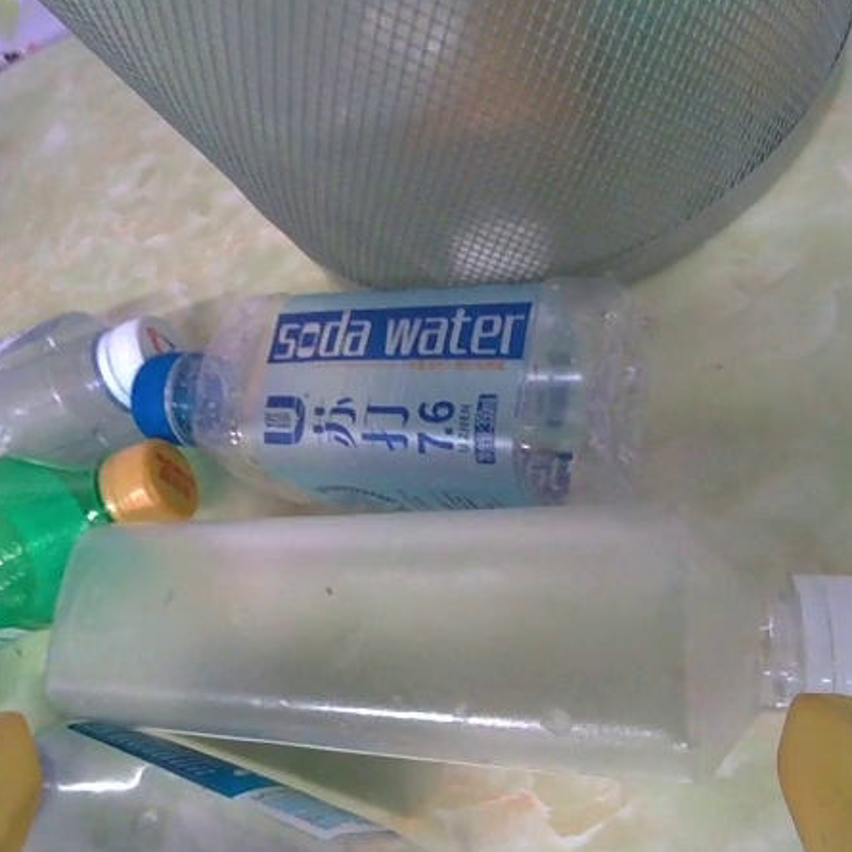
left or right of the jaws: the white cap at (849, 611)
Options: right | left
right
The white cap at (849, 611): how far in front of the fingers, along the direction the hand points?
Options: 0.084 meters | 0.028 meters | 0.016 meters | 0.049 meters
0.049 meters
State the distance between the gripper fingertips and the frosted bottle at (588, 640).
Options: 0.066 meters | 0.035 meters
0.066 meters
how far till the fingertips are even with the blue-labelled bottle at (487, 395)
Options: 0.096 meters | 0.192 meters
0.096 meters
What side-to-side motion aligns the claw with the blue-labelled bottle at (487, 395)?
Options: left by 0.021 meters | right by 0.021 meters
right by 0.021 meters
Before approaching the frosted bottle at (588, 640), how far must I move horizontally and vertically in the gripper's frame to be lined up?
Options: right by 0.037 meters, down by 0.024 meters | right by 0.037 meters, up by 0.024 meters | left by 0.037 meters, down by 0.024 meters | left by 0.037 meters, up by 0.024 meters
right by 0.037 meters, down by 0.024 meters
